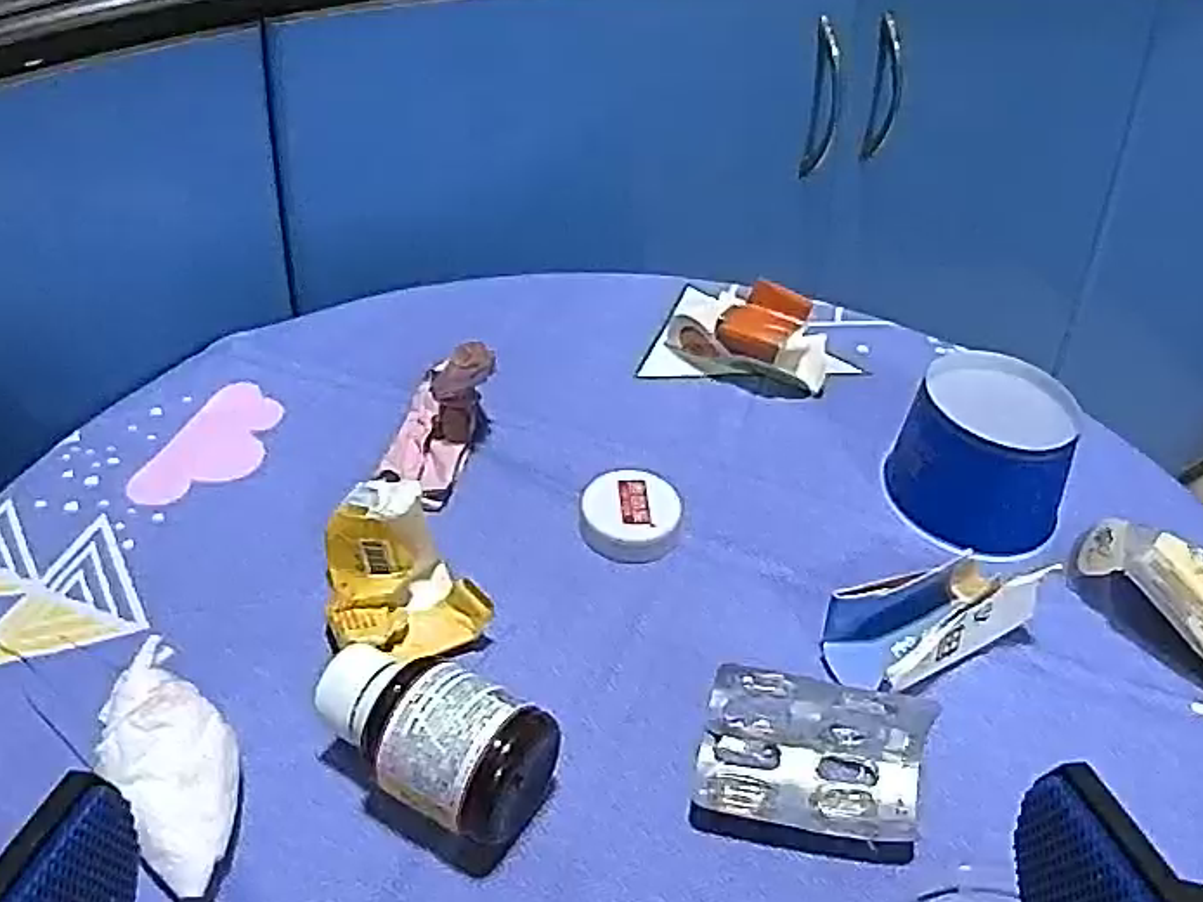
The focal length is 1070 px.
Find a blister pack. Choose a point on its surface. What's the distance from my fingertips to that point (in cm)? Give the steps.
Where the fingertips would meet: at (571, 775), depth ≈ 13.1 cm
Blister pack: at (812, 784), depth ≈ 33.0 cm
Ahead = object depth - fingertip depth = 33.0 - 13.1 = 19.9 cm
Right of the fingertips ≈ 7.7 cm
Down from the fingertips ≈ 5.8 cm
Total distance = sqrt(ahead^2 + right^2 + down^2) = sqrt(19.9^2 + 7.7^2 + 5.8^2) = 22.1 cm
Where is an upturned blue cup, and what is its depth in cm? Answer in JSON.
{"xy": [985, 455], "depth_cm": 39.3}
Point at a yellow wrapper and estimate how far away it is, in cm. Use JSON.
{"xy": [390, 576], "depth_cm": 37.2}
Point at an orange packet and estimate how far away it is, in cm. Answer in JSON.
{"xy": [753, 333], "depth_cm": 47.7}
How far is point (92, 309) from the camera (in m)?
0.51
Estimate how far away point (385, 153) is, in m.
0.54
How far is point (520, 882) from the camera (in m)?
0.30
